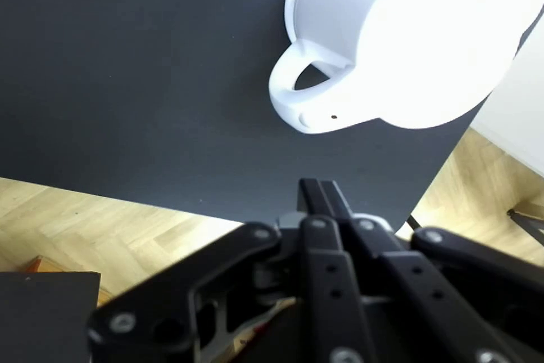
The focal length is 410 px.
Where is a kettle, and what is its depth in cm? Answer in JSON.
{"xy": [436, 42], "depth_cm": 29.0}
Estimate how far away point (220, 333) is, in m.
0.11
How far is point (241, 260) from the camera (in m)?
0.11
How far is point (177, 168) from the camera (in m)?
0.50
